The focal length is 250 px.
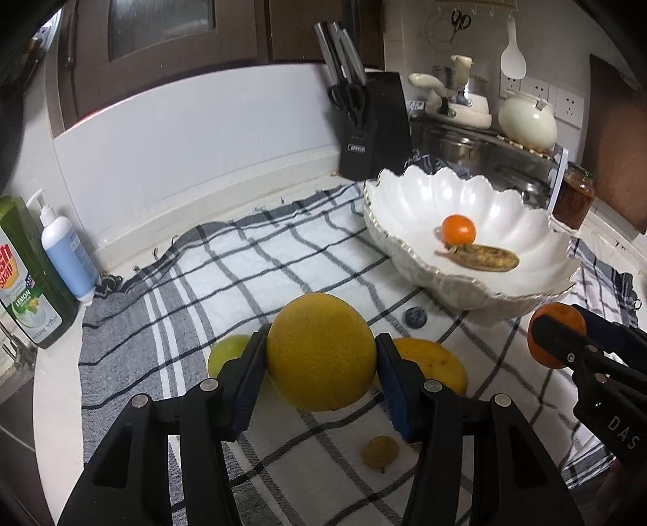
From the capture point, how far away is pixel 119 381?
16.9 centimetres

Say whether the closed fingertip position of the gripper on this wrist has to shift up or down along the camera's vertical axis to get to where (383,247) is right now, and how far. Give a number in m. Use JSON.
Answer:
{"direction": "up", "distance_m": 0.061}

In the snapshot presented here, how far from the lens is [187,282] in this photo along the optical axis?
10.85 inches

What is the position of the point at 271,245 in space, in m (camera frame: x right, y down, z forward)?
(-0.063, -0.038, 0.318)

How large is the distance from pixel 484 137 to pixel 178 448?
2.261 feet

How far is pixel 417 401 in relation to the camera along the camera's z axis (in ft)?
0.234

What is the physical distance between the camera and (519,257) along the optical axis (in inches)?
10.37

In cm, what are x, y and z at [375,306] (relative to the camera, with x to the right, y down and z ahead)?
(5.3, 3.0, 23.5)

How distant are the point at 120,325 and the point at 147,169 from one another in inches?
9.44

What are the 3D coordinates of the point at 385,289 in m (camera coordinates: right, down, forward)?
(0.066, 0.014, 0.251)

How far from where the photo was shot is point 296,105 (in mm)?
392

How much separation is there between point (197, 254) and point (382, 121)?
1.257ft

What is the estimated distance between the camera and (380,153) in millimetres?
427

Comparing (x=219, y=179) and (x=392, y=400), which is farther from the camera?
(x=219, y=179)

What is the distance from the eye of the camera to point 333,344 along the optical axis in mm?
100

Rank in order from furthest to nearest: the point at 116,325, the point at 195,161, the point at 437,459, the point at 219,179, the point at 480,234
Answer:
the point at 219,179, the point at 195,161, the point at 480,234, the point at 116,325, the point at 437,459

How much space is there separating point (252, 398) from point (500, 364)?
20.9cm

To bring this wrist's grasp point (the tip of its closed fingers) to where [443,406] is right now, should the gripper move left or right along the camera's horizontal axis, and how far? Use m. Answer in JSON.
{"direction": "right", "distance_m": 0.039}

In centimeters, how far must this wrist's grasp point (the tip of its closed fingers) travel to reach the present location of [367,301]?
12.0

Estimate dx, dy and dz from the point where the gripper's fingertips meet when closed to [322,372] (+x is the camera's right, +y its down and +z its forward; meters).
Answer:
(0.001, 0.004, -0.037)

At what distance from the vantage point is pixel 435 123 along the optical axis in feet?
1.512

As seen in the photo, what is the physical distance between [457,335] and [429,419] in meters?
0.166

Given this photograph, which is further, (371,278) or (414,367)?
(371,278)

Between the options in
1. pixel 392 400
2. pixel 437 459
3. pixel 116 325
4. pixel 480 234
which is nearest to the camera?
pixel 437 459

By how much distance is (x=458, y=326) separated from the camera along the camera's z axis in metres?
0.208

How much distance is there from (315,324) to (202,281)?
22.1 centimetres

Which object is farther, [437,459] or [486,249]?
[486,249]
